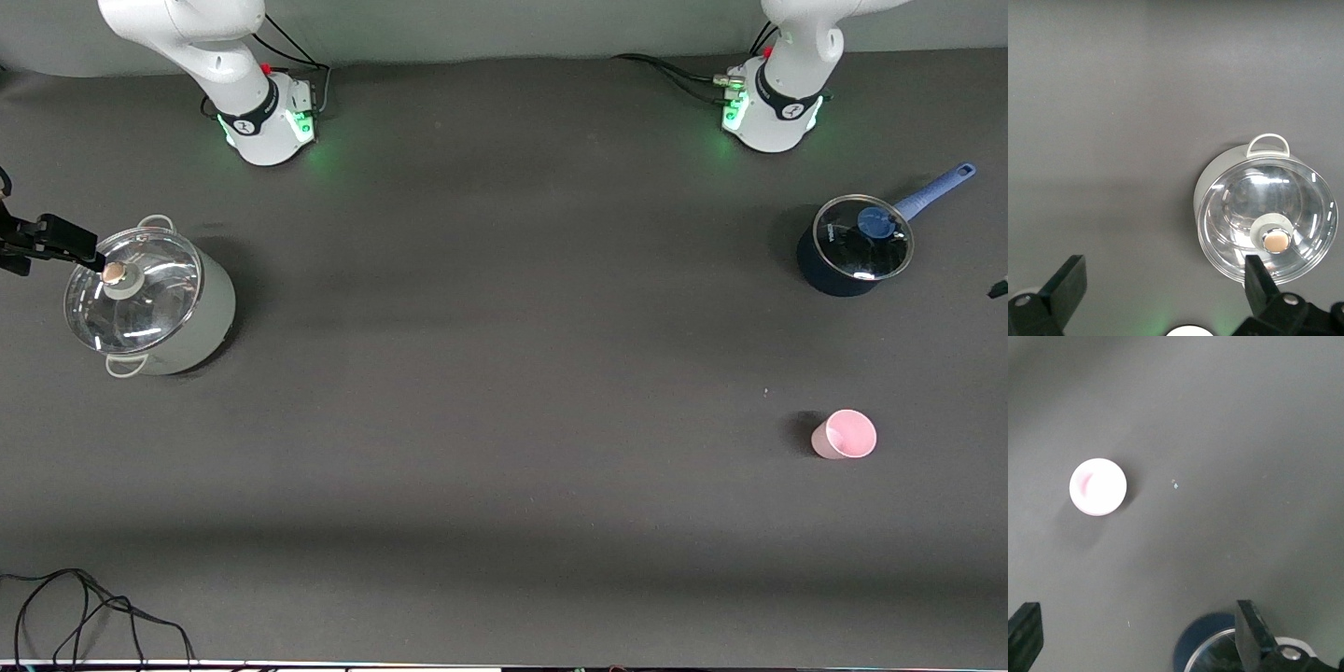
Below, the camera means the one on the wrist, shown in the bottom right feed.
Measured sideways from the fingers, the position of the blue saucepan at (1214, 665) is 9.2 centimetres right.
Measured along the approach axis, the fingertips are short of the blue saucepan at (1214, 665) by 31.7 centimetres.
